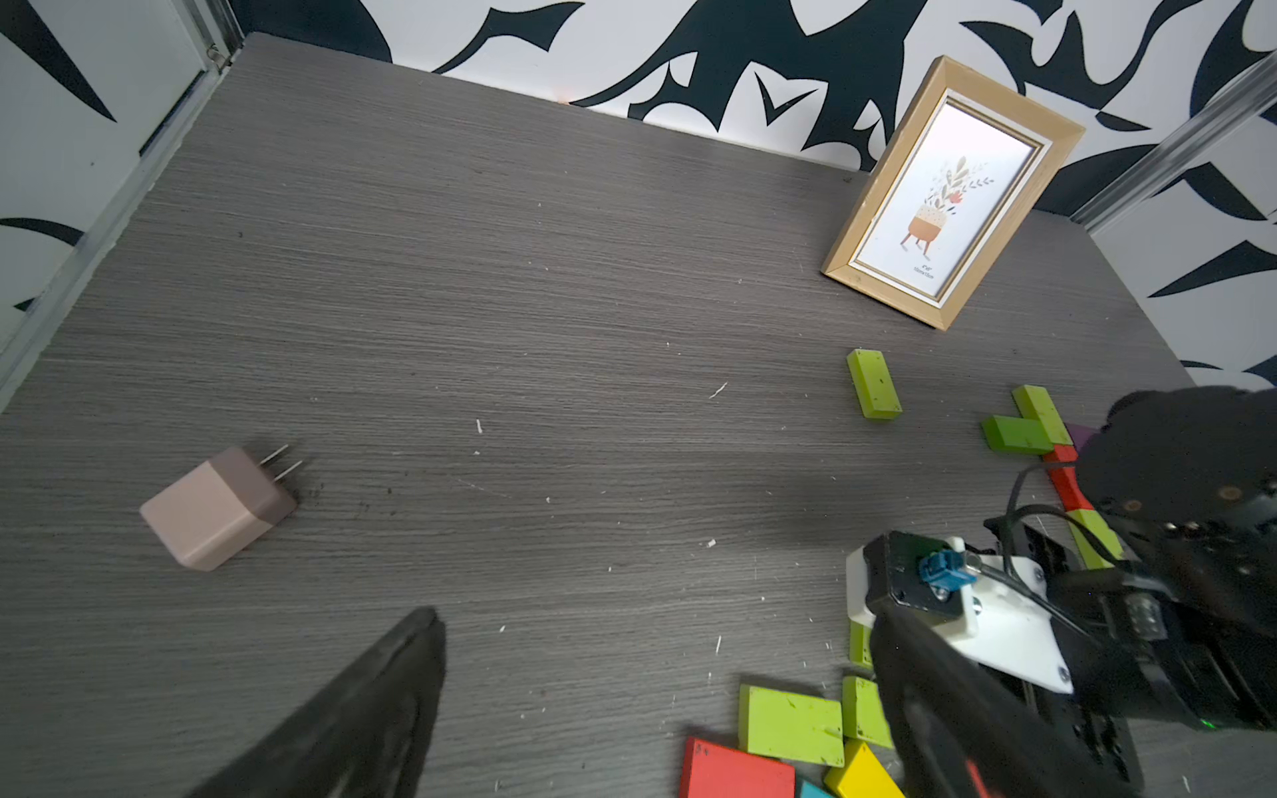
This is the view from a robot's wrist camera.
Operator: What is the distance between the camera and the red block at [720, 771] (cm)? Round it.
Robot: About 23 centimeters.
Operator: Give me a length estimate for the lime green block at [791, 727]. (in cm) Round it.
Robot: About 6 centimeters.
Operator: distance from camera to the lime green block at [791, 727] (cm)? Round it.
Robot: About 25 centimeters.
